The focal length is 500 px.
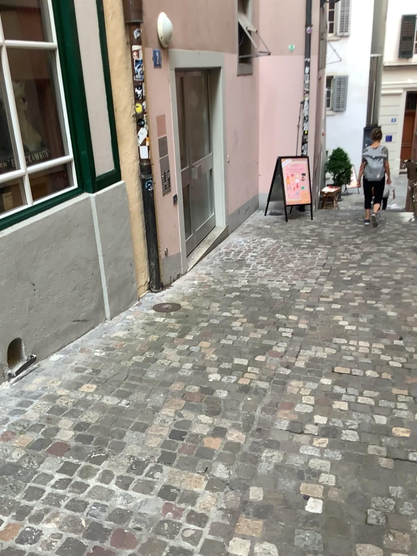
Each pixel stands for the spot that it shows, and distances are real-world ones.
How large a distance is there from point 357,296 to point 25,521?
3772 mm

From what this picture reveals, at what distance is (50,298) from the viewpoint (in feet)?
11.1

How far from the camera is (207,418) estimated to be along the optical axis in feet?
9.10

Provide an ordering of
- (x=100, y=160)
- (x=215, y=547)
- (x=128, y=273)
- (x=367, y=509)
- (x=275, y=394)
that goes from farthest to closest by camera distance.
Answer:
(x=128, y=273) → (x=100, y=160) → (x=275, y=394) → (x=367, y=509) → (x=215, y=547)

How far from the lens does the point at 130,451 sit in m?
2.46

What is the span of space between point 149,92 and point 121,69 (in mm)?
588

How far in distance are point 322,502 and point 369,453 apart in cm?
46

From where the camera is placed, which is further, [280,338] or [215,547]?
[280,338]

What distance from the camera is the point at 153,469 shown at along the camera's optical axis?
2331 millimetres

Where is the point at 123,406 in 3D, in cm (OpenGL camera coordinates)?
(-49, -74, -285)

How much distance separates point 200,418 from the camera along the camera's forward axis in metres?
2.77

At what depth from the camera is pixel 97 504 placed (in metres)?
2.10

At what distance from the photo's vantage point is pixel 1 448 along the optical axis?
2433 millimetres

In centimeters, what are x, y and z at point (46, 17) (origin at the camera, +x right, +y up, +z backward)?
(-109, 175, -330)

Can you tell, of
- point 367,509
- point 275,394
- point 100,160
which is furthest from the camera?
point 100,160

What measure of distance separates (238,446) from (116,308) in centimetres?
212

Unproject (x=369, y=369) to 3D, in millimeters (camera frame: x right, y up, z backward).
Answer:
(1097, -620, -3407)

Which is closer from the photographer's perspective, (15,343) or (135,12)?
(15,343)

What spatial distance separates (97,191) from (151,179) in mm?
890

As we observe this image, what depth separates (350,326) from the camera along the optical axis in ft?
13.7

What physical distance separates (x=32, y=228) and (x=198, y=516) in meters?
1.99

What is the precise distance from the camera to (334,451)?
8.19 ft
